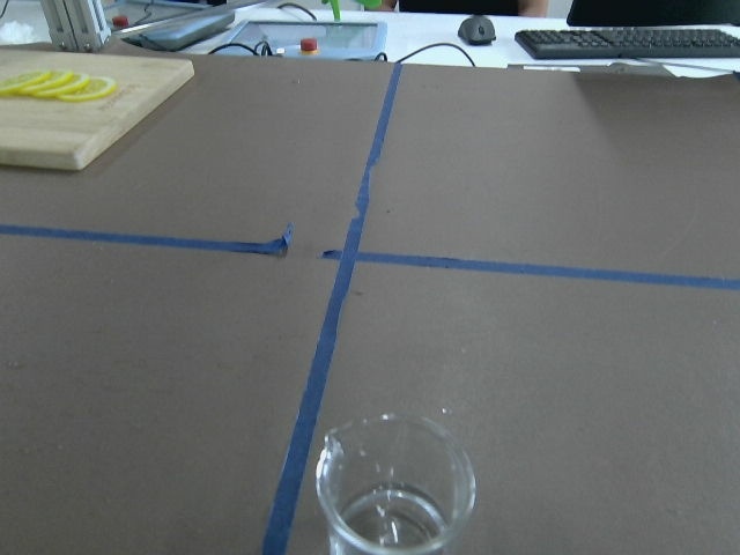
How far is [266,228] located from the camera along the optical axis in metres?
0.383

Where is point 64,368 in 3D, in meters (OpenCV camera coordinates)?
(-0.162, 0.049, 0.281)

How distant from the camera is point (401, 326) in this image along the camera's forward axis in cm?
30.8

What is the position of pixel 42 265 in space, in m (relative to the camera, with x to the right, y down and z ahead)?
(-0.214, -0.007, 0.347)

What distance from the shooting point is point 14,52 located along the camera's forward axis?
62.5 cm

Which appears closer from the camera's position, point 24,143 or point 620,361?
point 620,361

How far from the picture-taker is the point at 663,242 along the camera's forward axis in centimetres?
37.6

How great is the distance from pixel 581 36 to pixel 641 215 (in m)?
0.816

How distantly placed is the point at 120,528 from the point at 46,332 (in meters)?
0.137

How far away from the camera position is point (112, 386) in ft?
0.893

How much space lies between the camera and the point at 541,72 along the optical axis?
0.645 m

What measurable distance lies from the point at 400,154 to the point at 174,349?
0.271m

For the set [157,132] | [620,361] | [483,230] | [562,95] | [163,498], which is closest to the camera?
[163,498]

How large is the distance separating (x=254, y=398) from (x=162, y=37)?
0.952 meters

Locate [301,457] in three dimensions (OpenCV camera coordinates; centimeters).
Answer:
(-3.2, 8.2, 24.3)

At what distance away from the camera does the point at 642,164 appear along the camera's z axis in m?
0.465

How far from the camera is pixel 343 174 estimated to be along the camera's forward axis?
0.446 metres

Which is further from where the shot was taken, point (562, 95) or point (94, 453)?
point (562, 95)

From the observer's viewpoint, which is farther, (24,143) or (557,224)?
(24,143)

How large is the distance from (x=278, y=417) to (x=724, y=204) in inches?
14.95

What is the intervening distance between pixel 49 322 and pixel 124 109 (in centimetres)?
27.0

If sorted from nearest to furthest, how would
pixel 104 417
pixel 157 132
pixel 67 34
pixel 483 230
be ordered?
pixel 104 417 → pixel 483 230 → pixel 157 132 → pixel 67 34

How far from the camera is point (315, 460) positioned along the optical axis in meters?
0.241
